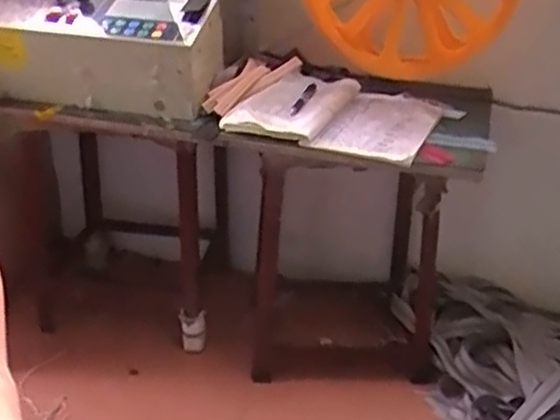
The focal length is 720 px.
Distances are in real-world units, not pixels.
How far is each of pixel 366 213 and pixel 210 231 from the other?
0.343 m

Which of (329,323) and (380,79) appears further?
(329,323)

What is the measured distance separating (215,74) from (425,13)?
1.155 ft

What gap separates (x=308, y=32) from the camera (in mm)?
1213

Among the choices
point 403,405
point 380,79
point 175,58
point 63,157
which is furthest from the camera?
point 63,157

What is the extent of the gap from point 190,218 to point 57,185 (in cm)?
41.9

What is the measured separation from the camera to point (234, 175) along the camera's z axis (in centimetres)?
146.1

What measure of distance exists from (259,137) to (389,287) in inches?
22.32

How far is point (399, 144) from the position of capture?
104.6 centimetres

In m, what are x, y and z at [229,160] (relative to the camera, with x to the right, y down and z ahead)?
(-0.101, -0.100, 1.444)

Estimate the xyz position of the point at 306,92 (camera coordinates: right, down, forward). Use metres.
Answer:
(0.044, -0.193, 1.176)

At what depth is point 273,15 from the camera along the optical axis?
127.1 cm

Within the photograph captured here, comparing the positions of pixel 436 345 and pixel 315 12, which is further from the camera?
pixel 436 345

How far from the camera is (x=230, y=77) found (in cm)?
120.0

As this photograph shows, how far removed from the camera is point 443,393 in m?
1.319

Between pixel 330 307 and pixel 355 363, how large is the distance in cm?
12.5

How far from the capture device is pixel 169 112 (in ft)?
3.637

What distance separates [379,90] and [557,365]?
611 mm

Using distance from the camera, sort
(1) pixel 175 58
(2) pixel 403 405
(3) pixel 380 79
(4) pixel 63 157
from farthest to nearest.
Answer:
(4) pixel 63 157, (2) pixel 403 405, (3) pixel 380 79, (1) pixel 175 58

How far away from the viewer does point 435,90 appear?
4.135ft

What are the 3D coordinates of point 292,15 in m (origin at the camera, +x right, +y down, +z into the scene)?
(0.021, -0.336, 1.233)

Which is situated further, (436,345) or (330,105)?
(436,345)

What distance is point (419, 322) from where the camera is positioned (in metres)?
1.392
